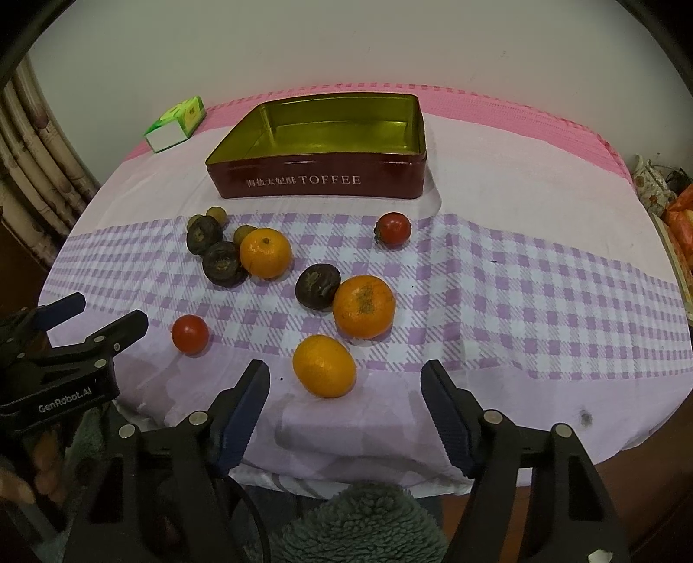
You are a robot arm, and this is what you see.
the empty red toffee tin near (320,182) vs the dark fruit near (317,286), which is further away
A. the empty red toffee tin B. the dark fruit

A

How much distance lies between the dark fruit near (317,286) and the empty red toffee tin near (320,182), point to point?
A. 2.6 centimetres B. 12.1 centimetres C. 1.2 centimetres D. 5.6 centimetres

B

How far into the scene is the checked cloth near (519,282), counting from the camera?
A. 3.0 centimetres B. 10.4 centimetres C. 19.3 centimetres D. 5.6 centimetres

C

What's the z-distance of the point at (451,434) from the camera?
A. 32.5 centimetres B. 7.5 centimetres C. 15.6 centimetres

B

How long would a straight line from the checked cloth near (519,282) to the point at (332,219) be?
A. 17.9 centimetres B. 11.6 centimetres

A

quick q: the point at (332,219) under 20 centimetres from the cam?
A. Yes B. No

B

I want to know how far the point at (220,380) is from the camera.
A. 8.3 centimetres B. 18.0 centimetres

B

